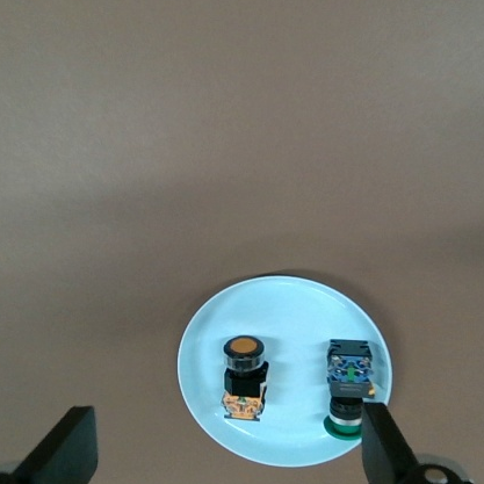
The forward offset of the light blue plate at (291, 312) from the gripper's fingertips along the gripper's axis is 0.220 m.
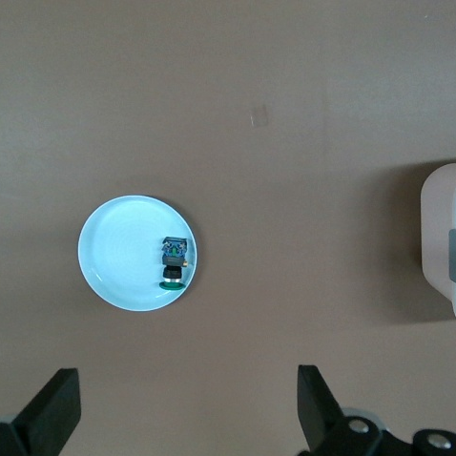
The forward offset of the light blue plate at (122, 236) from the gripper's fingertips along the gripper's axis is 0.415 m.
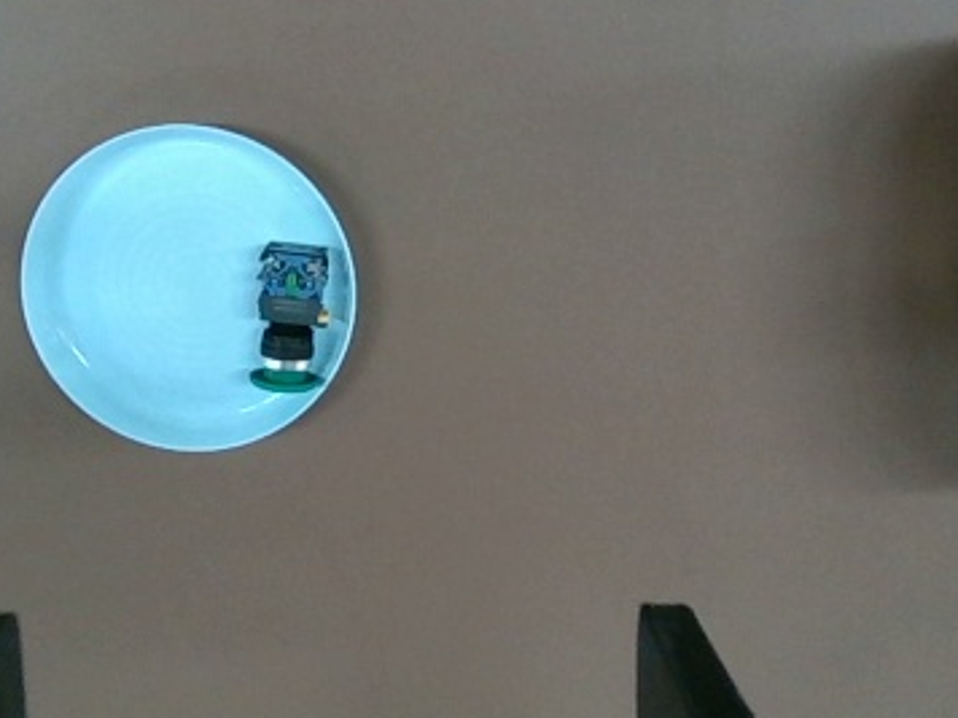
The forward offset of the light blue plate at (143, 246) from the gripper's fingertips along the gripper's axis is 0.416 m.
